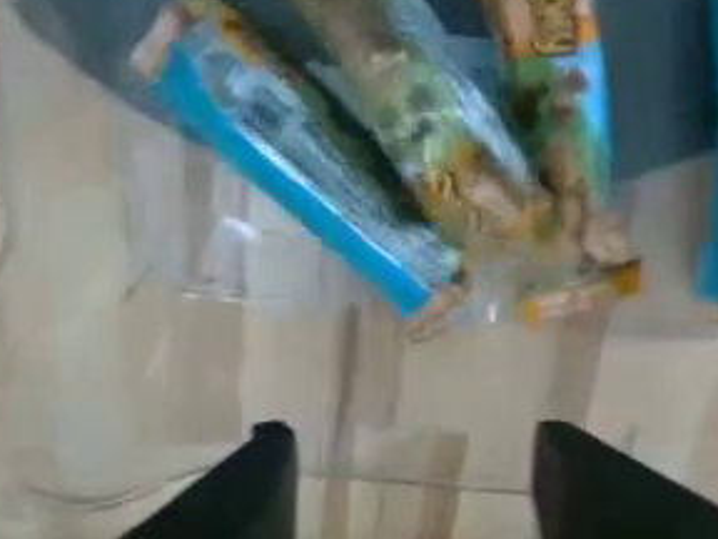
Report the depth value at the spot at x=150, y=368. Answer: Approx. 30.2 cm.
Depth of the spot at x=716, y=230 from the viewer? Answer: Approx. 25.6 cm.
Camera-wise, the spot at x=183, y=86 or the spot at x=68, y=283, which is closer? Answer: The spot at x=183, y=86.
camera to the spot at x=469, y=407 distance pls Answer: Approx. 30.5 cm.
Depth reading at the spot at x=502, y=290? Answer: Approx. 28.6 cm.
